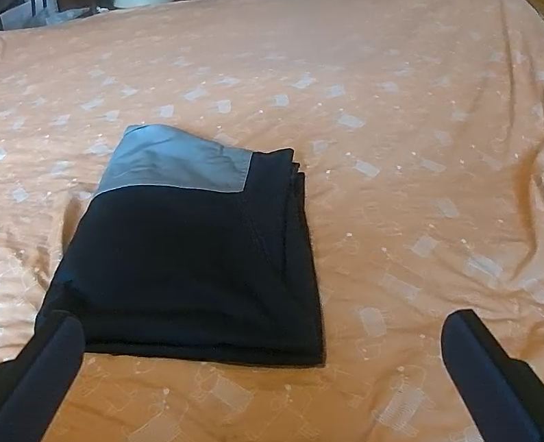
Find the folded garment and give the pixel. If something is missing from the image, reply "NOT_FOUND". <191, 260>
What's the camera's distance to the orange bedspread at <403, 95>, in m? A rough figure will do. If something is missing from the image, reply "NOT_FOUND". approximately 0.66 m
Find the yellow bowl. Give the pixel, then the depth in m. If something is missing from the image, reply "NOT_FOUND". NOT_FOUND
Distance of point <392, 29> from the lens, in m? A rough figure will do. approximately 0.87 m
